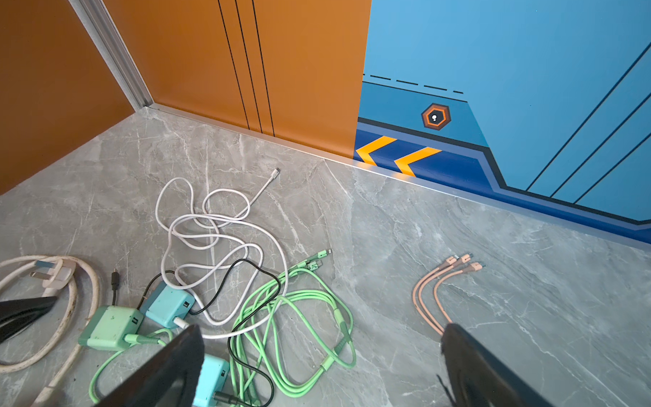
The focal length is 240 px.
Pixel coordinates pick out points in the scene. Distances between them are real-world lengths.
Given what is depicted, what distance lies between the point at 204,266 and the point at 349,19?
408mm

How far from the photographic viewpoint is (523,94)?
0.344 meters

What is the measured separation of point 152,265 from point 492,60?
1.830 feet

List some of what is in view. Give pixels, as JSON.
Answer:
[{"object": "pink cable", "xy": [419, 289]}]

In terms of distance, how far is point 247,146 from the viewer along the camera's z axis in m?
0.531

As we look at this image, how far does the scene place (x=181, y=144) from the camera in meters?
0.531

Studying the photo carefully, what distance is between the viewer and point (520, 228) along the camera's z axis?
0.406 meters

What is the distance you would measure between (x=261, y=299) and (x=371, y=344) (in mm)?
150

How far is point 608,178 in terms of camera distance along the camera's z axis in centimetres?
37.6

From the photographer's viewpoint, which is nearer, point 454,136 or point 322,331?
point 322,331

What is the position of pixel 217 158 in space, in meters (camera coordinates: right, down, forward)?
(-0.228, -0.088, 0.503)

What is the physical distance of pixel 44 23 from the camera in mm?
463

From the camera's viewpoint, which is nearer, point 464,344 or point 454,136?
point 464,344

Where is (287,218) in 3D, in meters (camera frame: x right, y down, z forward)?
(-0.066, 0.024, 0.412)

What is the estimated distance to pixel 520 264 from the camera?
1.202ft

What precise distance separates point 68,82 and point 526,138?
0.907 m

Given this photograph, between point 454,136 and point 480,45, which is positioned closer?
point 480,45

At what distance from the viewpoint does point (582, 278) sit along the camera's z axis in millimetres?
354
